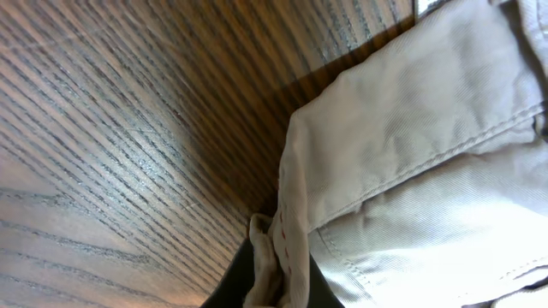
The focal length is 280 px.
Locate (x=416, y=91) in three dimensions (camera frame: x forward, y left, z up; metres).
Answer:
(0.077, -0.039, 0.018)

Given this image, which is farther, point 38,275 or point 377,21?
point 38,275

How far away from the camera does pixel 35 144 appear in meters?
0.074

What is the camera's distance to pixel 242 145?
3.19 inches

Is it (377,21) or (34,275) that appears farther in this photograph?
(34,275)

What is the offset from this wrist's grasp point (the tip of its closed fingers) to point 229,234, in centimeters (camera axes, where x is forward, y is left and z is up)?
(0.1, 1.5, 0.6)

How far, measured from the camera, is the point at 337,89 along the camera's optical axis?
74 mm

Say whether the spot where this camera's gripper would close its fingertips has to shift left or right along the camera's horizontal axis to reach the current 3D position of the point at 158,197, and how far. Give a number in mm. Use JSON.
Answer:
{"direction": "left", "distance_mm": 35}

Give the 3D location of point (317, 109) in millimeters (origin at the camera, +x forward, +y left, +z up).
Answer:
(75, -11, 13)

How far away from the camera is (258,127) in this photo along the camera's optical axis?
7.9cm

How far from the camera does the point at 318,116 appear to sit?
0.076 metres

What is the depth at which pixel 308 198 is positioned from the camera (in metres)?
0.086

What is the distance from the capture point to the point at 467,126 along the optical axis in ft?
0.270

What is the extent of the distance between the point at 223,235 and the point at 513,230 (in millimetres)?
97

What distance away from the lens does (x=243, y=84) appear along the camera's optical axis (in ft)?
0.239

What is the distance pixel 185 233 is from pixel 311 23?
76 mm

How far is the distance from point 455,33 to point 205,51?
2.55 inches

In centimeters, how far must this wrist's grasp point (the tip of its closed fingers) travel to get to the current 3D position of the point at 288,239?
2.2

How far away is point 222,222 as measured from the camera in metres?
0.094

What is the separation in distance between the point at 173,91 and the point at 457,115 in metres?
0.081

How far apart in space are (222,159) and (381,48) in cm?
5.3

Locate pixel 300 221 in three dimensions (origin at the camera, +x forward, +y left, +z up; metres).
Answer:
(0.078, -0.007, -0.018)

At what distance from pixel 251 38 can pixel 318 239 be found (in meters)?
0.065
